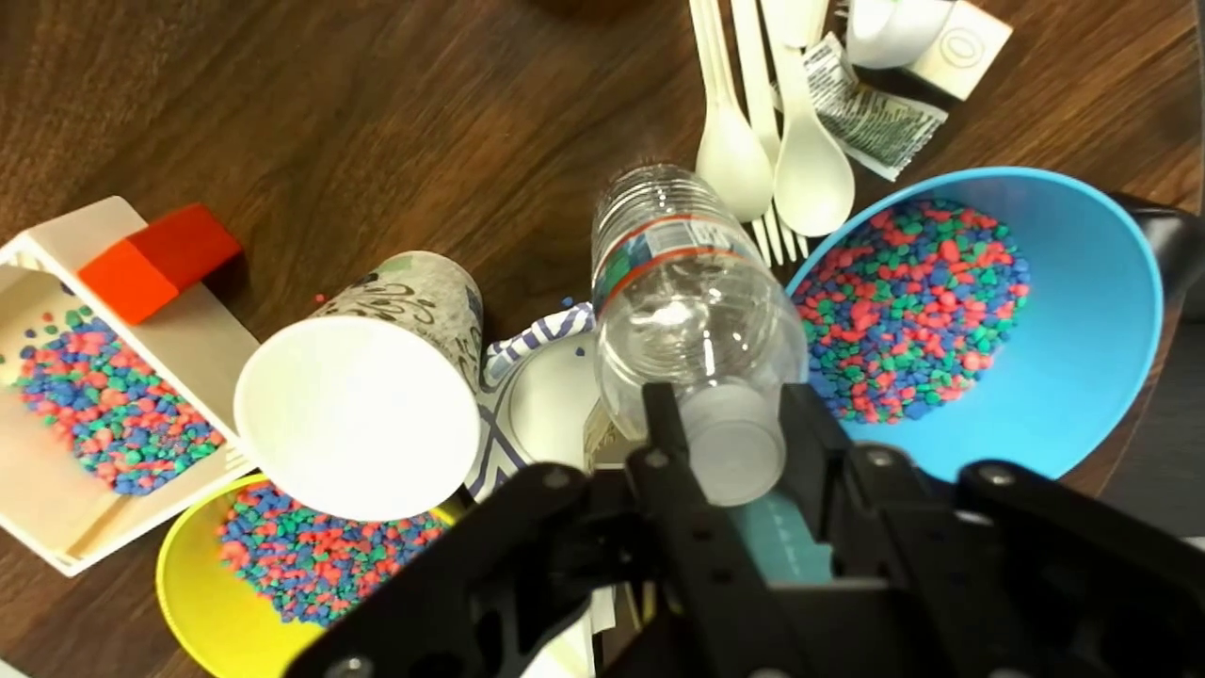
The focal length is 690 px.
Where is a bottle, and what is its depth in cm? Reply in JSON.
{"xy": [700, 328], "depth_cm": 18.6}
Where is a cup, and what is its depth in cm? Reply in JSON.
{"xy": [358, 422], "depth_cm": 25.6}
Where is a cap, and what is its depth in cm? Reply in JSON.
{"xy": [730, 417], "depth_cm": 16.1}
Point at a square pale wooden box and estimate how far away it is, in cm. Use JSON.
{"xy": [64, 514], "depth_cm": 35.9}
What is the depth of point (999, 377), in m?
0.374
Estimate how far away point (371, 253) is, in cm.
34.9
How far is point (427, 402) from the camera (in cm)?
25.2
